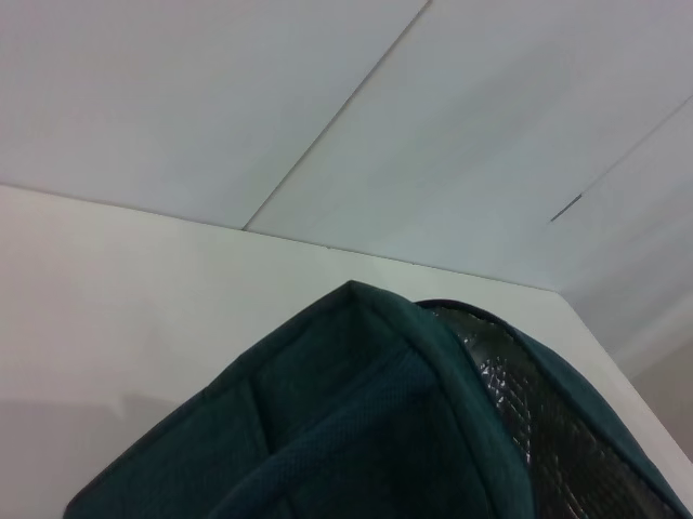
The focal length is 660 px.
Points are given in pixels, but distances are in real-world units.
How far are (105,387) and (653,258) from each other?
908 mm

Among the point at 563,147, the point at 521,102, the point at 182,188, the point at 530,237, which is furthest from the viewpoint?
the point at 530,237

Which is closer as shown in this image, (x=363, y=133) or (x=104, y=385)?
(x=104, y=385)

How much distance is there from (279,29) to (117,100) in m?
0.100

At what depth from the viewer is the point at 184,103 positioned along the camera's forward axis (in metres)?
0.393

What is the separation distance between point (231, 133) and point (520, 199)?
35.4 cm

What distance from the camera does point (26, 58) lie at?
0.329m

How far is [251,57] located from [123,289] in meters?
0.156

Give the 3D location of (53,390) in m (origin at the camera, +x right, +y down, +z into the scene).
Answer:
(-0.137, 0.061, 0.318)

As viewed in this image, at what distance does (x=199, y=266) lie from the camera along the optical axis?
456 mm

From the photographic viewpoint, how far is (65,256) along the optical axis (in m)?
0.381

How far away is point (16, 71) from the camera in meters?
0.333

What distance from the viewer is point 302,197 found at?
0.516 m

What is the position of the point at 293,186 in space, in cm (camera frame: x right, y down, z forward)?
(-3.5, -5.8, 50.1)

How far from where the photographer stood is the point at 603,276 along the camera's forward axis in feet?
3.208

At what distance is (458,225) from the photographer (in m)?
0.663

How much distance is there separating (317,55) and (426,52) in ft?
0.271

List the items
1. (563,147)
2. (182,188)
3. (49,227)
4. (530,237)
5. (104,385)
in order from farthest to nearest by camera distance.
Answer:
(530,237)
(563,147)
(182,188)
(49,227)
(104,385)

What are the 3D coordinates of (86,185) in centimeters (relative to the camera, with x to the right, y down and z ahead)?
(-15.7, -4.8, 41.2)

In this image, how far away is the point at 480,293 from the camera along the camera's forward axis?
0.764 meters

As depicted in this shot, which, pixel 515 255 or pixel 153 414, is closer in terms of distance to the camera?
pixel 153 414

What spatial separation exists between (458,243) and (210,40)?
0.395m

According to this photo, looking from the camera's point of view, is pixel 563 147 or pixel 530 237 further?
pixel 530 237
